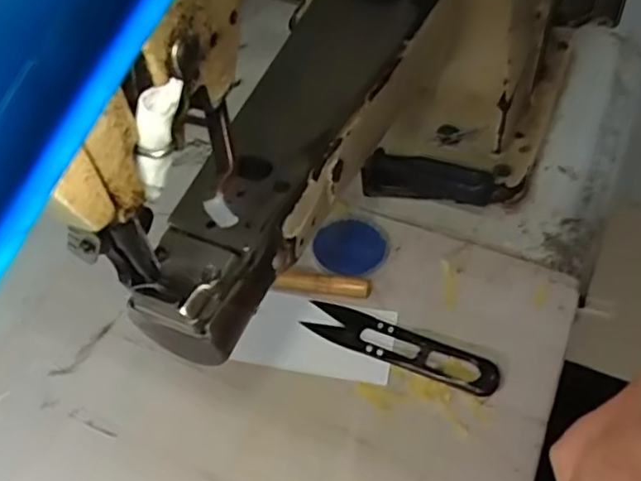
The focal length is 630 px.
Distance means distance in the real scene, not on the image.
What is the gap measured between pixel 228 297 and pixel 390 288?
0.18 meters

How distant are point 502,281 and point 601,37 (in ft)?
0.92

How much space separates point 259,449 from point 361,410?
0.06 metres

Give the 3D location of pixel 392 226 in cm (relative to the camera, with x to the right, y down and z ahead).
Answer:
(4.9, -1.0, 43.3)

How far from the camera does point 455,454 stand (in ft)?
1.14

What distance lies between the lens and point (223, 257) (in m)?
0.24

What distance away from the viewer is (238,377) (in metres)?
0.37

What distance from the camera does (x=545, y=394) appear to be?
1.190 ft

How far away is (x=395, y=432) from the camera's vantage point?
1.156ft

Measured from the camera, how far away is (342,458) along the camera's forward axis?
13.49 inches

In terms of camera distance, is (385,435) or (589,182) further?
(589,182)

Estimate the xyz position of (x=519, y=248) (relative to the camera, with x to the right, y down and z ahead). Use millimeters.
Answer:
(132, 5, 419)

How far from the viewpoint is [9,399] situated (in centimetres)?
36.4

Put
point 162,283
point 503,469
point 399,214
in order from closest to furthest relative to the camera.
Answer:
1. point 162,283
2. point 503,469
3. point 399,214

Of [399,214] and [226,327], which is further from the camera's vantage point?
[399,214]

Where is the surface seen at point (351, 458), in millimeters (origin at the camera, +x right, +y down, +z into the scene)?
(17, 118, 343)

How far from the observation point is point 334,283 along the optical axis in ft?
1.31

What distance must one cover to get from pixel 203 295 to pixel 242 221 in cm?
3.5

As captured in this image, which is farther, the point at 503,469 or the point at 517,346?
the point at 517,346

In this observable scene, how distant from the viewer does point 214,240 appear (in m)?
0.25

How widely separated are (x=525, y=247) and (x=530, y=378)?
9.2 cm

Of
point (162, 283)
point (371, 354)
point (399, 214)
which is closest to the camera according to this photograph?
point (162, 283)

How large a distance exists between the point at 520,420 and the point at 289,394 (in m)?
0.13
